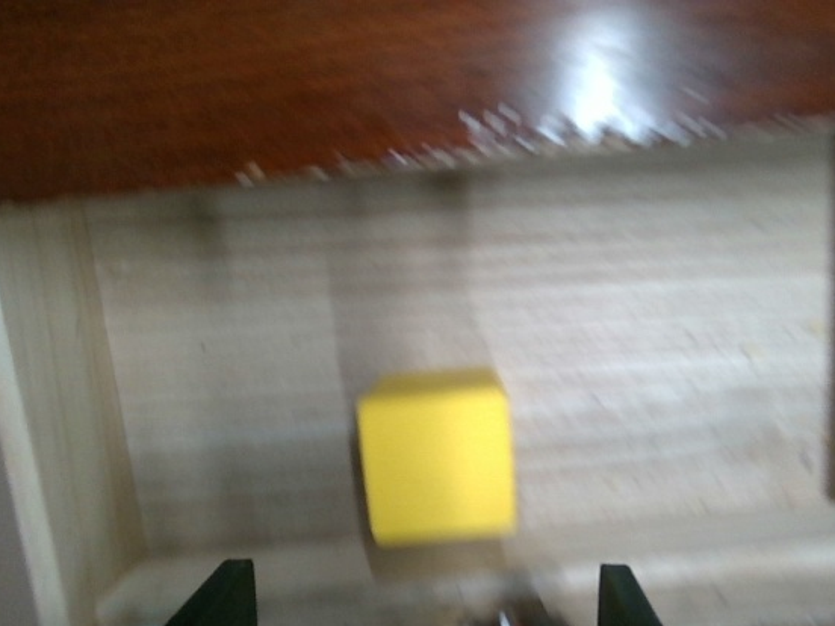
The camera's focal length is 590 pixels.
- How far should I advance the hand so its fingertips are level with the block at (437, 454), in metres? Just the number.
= 0.035
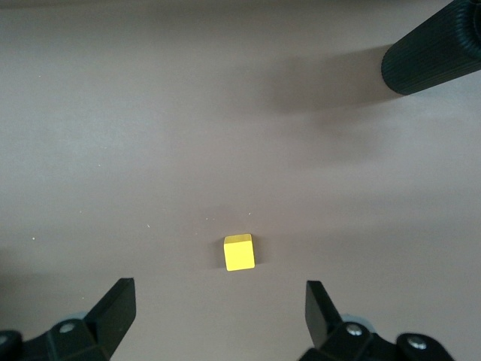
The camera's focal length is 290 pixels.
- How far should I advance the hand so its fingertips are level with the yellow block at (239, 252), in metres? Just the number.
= 0.328
